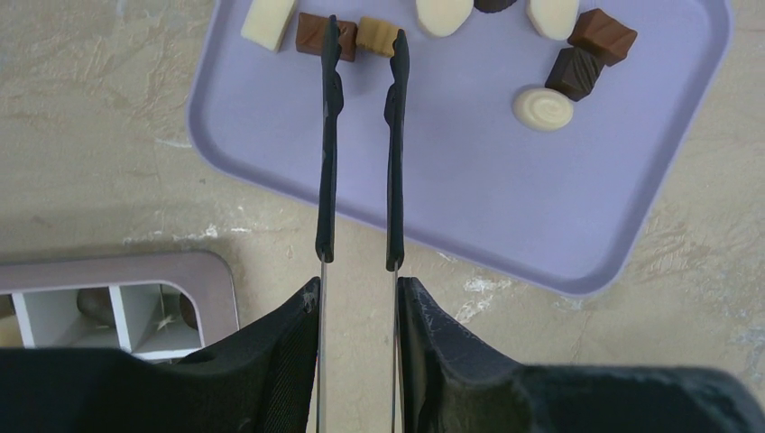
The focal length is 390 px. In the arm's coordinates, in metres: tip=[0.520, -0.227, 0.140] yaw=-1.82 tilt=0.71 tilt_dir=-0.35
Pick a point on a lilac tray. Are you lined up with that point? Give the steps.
Lilac tray: pixel (529, 200)
Going straight down, the gripper lands at: (362, 235)
Offset right in the image ≈ 0.116 m
Offset up in the image ≈ 0.023 m
Image right, in the arm's axes = (cos(yaw), sin(yaw)) = (cos(-1.82), sin(-1.82)) = (-0.247, -0.969)
Image up, in the arm's axes = (-sin(yaw), cos(yaw)) = (0.969, -0.247)
Move = offset right × image right + offset up × image up = 0.116 × (-0.247, -0.969) + 0.023 × (0.969, -0.247) = (-0.006, -0.118) m
Goal = tip + move = (0.520, -0.227) + (-0.006, -0.118) = (0.514, -0.345) m
Distance to move = √((-0.006)² + (-0.118)²) = 0.118 m
Lined up (within 0.02 m)? 0.118 ≥ 0.02, so no
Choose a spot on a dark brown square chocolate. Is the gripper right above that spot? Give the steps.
Dark brown square chocolate: pixel (601, 35)
Going straight down, the gripper lands at: (362, 235)
Offset right in the image ≈ 0.147 m
Offset up in the image ≈ 0.127 m
Image right, in the arm's axes = (cos(yaw), sin(yaw)) = (cos(-1.82), sin(-1.82)) = (-0.247, -0.969)
Image up, in the arm's axes = (-sin(yaw), cos(yaw)) = (0.969, -0.247)
Move = offset right × image right + offset up × image up = 0.147 × (-0.247, -0.969) + 0.127 × (0.969, -0.247) = (0.087, -0.174) m
Goal = tip + move = (0.520, -0.227) + (0.087, -0.174) = (0.607, -0.401) m
Distance to move = √(0.087² + (-0.174)²) = 0.195 m
Lined up (within 0.02 m)? 0.195 ≥ 0.02, so no
